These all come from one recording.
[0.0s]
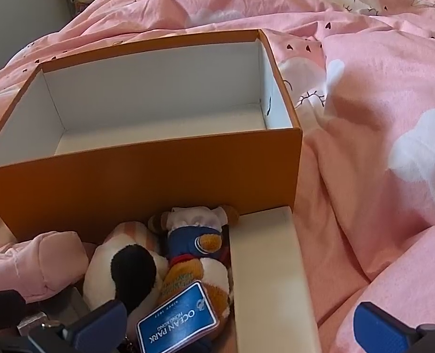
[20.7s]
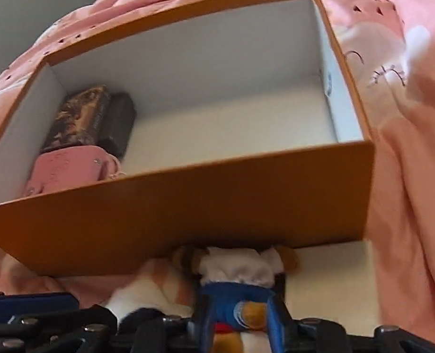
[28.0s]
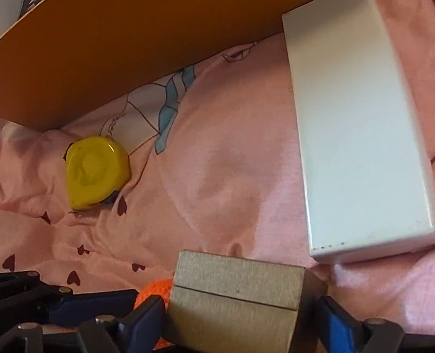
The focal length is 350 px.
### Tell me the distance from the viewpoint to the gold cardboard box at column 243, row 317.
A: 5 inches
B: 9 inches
A

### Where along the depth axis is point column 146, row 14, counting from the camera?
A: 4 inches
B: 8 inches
B

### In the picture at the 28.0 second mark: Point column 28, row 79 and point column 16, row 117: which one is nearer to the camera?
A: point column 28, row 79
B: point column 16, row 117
A

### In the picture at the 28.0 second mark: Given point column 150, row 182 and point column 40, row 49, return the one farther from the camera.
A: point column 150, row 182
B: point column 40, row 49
A

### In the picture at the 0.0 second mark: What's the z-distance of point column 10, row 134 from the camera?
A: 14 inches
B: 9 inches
A

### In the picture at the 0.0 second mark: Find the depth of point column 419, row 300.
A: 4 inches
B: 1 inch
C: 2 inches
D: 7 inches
D

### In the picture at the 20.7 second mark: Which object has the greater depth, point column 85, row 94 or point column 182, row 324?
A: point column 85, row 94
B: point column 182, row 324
A

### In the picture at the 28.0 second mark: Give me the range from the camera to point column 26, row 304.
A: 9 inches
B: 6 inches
B

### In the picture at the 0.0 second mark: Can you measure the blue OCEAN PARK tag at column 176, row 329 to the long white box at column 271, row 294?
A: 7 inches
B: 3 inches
B

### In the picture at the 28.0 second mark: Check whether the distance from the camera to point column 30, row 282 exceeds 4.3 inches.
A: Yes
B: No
A

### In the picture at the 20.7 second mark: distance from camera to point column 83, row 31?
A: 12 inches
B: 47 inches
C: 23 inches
C

